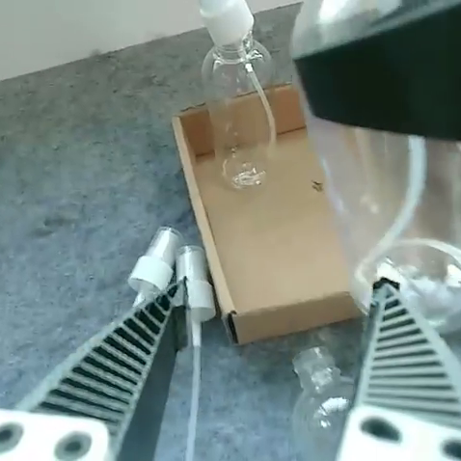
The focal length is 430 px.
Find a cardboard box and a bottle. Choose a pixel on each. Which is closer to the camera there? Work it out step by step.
Cardboard box: at (271, 241), depth ≈ 27.2 cm
Bottle: at (236, 67), depth ≈ 23.2 cm
Depths: 23.2 < 27.2
Closer: bottle
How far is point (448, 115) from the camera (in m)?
0.066
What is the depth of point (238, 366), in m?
0.232
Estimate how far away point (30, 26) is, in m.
0.401
